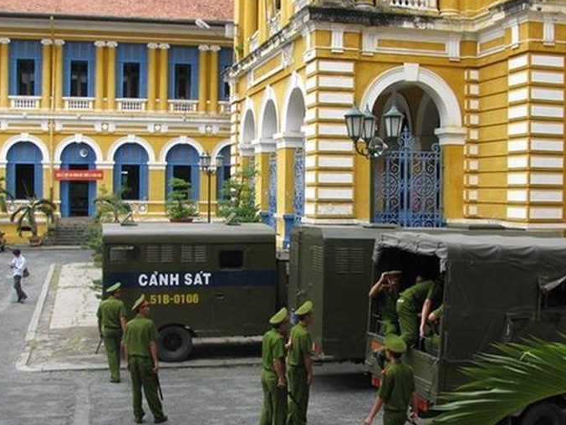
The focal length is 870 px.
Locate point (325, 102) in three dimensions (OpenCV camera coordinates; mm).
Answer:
(921, -2372, 18853)

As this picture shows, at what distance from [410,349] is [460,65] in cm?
1145

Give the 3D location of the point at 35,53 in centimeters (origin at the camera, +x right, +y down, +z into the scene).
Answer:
(-1147, -738, 4063)

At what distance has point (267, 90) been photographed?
948 inches

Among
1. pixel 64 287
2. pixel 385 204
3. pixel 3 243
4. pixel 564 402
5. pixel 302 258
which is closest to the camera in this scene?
pixel 564 402

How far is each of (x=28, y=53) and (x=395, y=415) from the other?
36.0 m

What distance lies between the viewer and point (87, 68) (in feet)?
135

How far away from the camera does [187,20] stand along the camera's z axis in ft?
135

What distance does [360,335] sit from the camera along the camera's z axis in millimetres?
12805

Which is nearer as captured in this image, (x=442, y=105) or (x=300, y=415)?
(x=300, y=415)

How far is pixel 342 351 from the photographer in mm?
12756

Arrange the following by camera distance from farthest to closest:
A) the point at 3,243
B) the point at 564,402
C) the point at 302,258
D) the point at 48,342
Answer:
the point at 3,243 → the point at 48,342 → the point at 302,258 → the point at 564,402

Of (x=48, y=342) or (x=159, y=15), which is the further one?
(x=159, y=15)

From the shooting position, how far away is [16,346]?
1623 cm

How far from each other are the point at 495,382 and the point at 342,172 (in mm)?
14641

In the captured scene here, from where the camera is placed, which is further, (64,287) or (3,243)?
(3,243)

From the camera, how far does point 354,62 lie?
19.1 metres

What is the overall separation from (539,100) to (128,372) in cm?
998

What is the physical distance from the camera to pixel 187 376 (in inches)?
543

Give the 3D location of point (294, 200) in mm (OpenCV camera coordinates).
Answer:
(296, -305, 22008)

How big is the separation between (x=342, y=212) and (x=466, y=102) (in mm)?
3955

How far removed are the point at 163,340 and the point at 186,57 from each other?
2923 centimetres

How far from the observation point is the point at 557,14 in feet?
58.4
